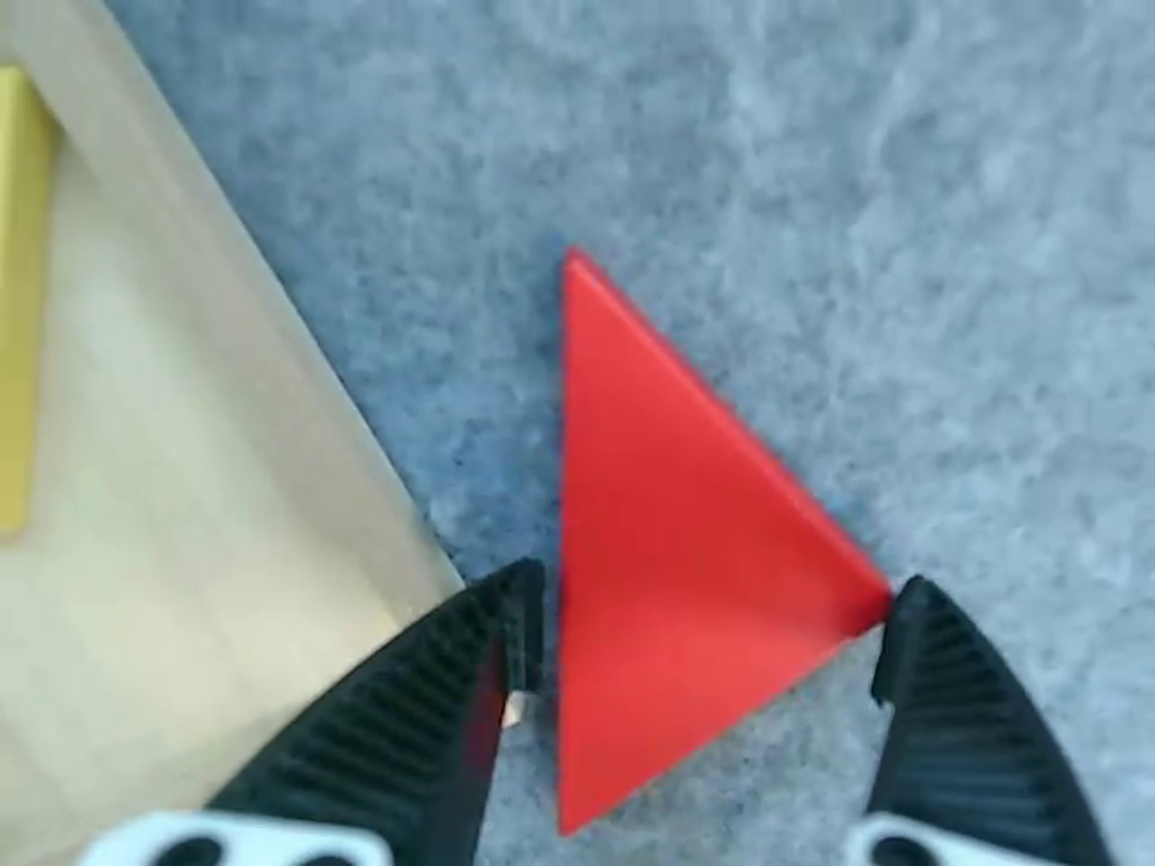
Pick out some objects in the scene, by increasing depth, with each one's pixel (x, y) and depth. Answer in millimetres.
1. yellow block: [27, 132]; 104 mm
2. wooden tray: [215, 534]; 130 mm

